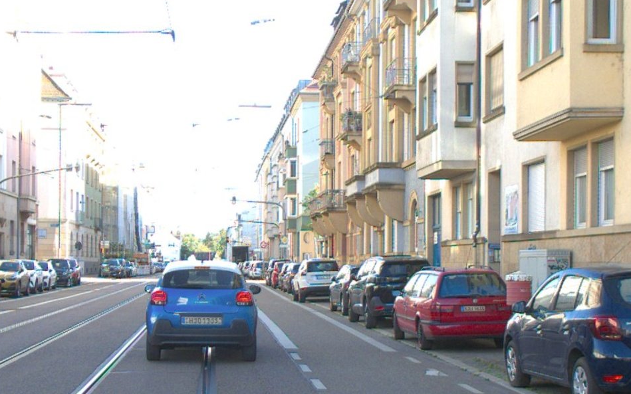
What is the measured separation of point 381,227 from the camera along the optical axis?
160ft

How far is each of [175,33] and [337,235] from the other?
44035mm

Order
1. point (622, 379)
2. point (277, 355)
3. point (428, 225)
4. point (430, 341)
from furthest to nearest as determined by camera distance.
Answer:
1. point (428, 225)
2. point (430, 341)
3. point (277, 355)
4. point (622, 379)

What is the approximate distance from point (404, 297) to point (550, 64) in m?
5.26

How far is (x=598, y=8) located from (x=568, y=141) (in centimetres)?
286

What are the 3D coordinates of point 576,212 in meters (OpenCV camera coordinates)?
(5.61, 0.34, 23.60)

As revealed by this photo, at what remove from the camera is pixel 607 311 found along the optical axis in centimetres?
1115

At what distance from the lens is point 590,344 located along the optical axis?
36.8 ft

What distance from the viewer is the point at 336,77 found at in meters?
68.0

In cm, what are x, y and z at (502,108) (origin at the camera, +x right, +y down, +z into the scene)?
(491, -220, 2879)

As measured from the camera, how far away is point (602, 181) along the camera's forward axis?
72.6 ft

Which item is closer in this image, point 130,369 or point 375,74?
point 130,369

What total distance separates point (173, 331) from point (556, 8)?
11.2 meters

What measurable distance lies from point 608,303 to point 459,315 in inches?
308

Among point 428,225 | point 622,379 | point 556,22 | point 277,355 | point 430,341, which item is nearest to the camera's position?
point 622,379

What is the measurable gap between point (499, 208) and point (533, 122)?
7811 mm

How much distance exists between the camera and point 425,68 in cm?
3409

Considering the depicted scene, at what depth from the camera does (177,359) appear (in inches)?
647

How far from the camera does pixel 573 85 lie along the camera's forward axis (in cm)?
2052

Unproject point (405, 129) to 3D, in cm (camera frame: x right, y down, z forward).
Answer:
(357, -255, 4328)

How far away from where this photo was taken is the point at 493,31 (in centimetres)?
3014

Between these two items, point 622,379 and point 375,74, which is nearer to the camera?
point 622,379
